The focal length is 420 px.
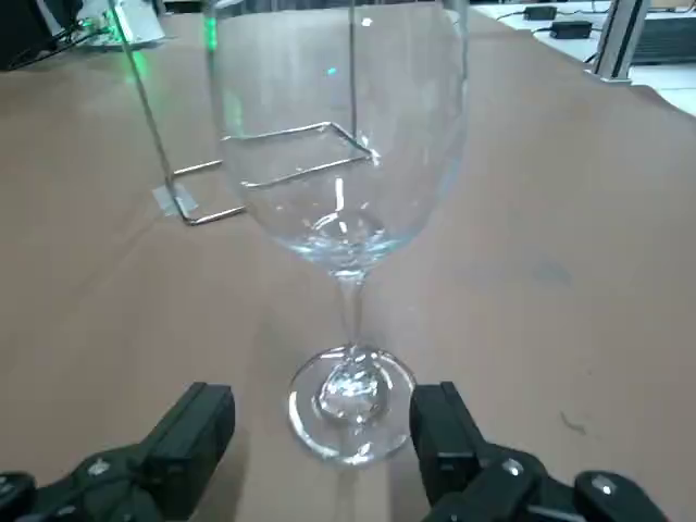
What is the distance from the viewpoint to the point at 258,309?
27.9cm

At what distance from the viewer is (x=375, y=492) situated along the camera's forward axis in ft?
0.598

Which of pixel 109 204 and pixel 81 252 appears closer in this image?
pixel 81 252

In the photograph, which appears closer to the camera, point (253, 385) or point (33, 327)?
point (253, 385)

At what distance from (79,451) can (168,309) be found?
10.1cm

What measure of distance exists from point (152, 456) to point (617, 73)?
0.812m

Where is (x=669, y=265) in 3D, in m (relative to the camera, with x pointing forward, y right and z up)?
(0.299, 0.228, 0.000)

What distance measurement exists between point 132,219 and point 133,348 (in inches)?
6.64

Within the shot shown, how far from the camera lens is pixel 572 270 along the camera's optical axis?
30.0 cm

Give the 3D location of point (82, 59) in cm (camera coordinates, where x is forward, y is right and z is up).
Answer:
(96.6, -62.4, 47.8)

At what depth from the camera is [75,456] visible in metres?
0.200

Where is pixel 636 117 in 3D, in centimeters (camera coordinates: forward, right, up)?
(53.9, 36.9, 19.1)

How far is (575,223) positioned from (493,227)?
70 mm

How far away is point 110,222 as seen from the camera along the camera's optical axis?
0.377m

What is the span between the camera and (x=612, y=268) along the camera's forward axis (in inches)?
11.79

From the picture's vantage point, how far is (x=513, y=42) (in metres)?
0.938

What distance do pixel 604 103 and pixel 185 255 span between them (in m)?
0.596

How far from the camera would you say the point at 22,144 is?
0.546 m

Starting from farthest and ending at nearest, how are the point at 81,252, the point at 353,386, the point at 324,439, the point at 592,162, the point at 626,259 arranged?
the point at 592,162, the point at 81,252, the point at 626,259, the point at 353,386, the point at 324,439

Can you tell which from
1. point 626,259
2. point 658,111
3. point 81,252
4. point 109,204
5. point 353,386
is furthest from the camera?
point 658,111

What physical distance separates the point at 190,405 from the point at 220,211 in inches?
10.94

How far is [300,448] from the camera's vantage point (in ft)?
0.655

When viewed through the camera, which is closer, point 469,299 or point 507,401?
point 507,401
